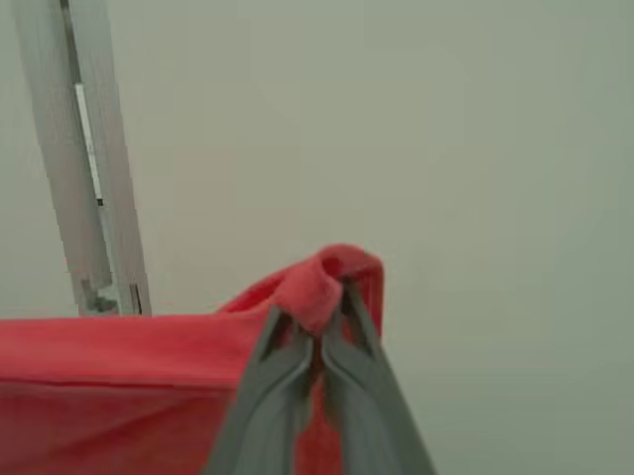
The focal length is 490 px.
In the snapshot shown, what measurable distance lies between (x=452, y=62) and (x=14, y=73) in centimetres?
41.6

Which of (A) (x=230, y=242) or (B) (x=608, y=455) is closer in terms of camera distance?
(A) (x=230, y=242)

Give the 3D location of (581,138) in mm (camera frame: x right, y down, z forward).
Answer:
(261, -98, 492)

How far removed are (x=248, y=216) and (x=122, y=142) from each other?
0.463ft

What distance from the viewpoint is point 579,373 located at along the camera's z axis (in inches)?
21.76

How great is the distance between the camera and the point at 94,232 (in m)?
0.50

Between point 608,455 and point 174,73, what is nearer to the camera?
point 174,73

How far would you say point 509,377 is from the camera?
21.55 inches

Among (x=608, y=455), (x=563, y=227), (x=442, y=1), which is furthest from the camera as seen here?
(x=608, y=455)

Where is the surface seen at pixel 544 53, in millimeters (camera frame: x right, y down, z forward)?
(214, -174, 470)

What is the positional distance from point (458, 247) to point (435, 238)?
0.089 feet

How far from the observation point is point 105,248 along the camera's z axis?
1.639ft

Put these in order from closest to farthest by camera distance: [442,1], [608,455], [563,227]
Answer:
[442,1] < [563,227] < [608,455]

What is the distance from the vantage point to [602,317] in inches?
21.23

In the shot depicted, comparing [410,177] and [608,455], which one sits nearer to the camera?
[410,177]

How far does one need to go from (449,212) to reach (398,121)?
10.6 cm

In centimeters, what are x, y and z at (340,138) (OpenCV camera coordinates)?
(2.3, -9.7, 47.9)

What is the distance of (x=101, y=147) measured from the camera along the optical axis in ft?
1.55

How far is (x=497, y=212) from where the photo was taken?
50.5 centimetres

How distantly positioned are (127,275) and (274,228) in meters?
0.16

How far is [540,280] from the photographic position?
525mm

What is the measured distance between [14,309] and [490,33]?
558 millimetres

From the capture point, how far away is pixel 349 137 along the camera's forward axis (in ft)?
1.57
